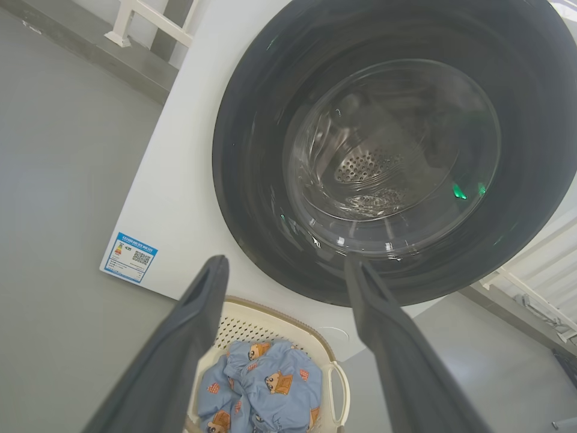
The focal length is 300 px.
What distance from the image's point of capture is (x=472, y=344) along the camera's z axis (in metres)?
1.214

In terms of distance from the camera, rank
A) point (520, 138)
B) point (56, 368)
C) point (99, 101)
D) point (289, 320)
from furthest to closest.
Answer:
point (99, 101), point (289, 320), point (56, 368), point (520, 138)

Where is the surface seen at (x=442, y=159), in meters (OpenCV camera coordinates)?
(0.228, -0.085, 0.431)

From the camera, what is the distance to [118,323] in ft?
1.696

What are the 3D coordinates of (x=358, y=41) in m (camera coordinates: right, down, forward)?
(0.073, -0.183, 0.300)

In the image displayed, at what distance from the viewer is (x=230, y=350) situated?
55.7 centimetres

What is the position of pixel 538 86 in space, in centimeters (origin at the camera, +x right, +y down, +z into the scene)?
(27.7, -14.4, 30.8)

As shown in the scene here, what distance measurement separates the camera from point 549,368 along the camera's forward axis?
1526 millimetres

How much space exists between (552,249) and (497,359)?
63.9 cm

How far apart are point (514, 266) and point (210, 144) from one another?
1741 millimetres

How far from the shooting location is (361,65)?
32.9cm

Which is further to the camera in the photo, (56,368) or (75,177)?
(75,177)

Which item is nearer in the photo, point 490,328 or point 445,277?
point 445,277

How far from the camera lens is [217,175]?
0.381 meters

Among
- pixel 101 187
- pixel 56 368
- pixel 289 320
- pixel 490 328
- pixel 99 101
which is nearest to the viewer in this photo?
pixel 56 368

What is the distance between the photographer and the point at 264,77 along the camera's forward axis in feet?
1.021

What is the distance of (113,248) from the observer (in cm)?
50.1

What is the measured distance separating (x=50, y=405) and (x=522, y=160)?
70.9 centimetres

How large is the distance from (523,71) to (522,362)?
165.0 centimetres

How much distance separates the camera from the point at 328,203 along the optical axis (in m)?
0.493

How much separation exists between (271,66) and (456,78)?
0.721 ft

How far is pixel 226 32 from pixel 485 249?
1.524 feet

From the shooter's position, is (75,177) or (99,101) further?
(99,101)
